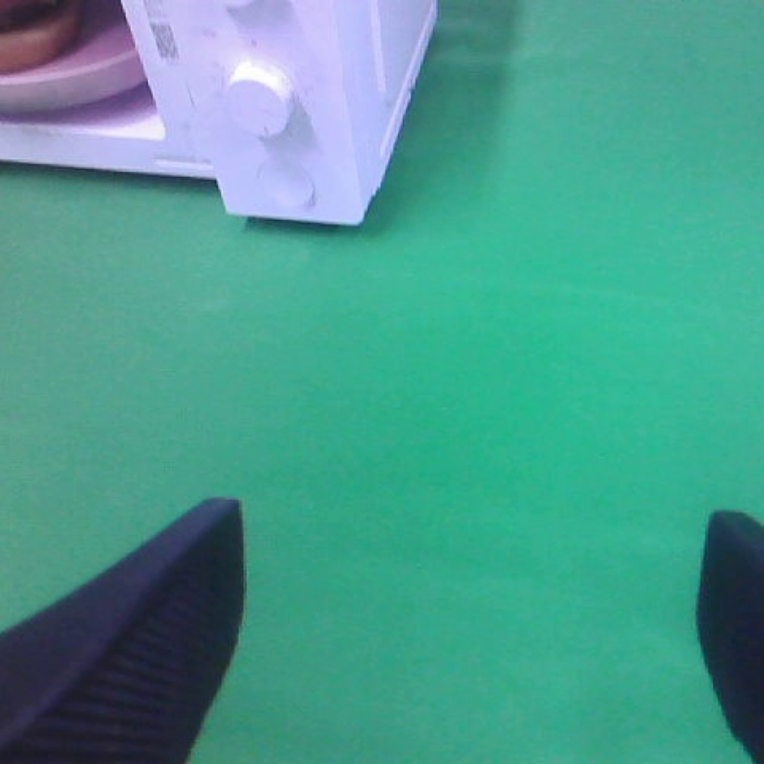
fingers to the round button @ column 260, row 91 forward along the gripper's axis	0.362 m.
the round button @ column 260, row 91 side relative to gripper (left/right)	Left.
